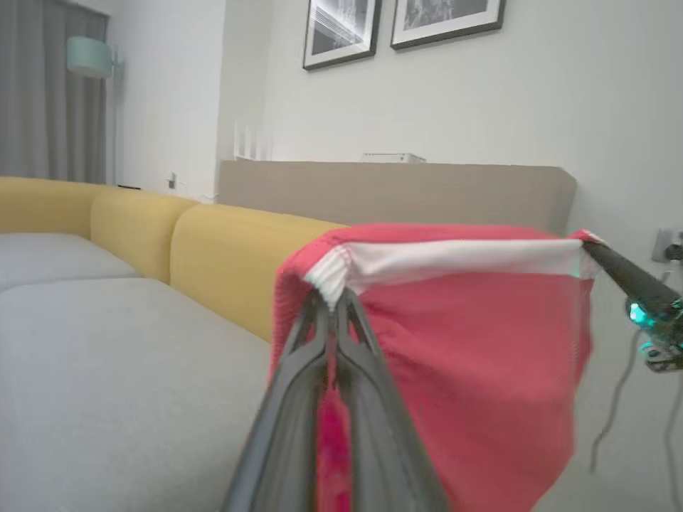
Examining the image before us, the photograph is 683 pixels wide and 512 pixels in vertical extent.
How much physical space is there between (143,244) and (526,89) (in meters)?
1.648

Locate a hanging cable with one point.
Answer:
(669, 429)

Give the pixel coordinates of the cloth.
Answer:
(477, 355)

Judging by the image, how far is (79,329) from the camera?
2.643 feet

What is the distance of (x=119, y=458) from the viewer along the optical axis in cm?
46.3

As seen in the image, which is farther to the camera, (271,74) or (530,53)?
(271,74)

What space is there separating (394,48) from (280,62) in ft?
2.347

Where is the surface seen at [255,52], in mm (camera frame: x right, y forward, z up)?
(-447, 1813, 1057)

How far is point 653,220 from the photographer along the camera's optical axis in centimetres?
91.1

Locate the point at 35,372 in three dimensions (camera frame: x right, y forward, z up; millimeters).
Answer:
(-601, 634, -229)

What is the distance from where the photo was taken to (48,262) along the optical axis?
1.375 meters

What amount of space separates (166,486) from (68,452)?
156 mm

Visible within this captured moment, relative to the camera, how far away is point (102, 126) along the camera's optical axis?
2930 mm

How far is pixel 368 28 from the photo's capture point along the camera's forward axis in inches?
56.30

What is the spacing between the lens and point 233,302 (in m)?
1.131

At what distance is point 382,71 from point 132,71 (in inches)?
81.45

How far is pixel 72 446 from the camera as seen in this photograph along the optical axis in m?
0.470

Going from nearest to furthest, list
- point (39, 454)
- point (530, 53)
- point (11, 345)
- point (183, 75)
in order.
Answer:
point (39, 454)
point (11, 345)
point (530, 53)
point (183, 75)

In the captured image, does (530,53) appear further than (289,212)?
No
